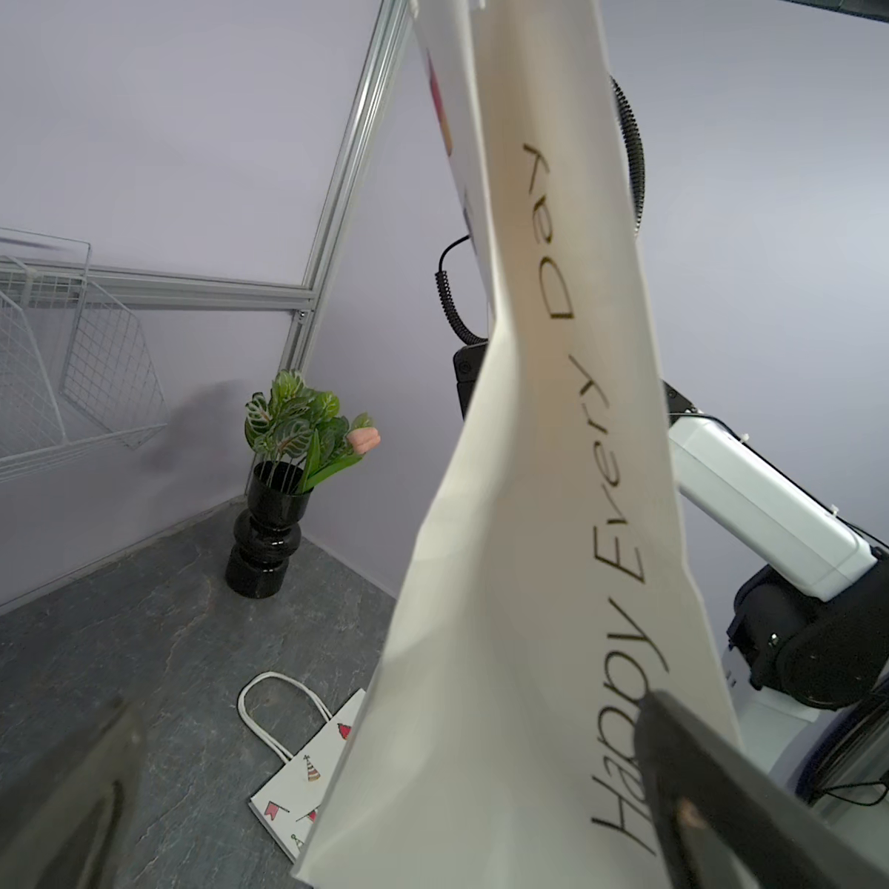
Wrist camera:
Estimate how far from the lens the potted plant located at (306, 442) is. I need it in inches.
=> 28.3in
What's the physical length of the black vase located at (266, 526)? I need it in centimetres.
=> 19.8cm
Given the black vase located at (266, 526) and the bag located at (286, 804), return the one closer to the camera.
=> the bag
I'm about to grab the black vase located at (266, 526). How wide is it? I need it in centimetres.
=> 10.1cm
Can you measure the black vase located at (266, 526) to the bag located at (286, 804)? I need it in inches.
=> 12.7in
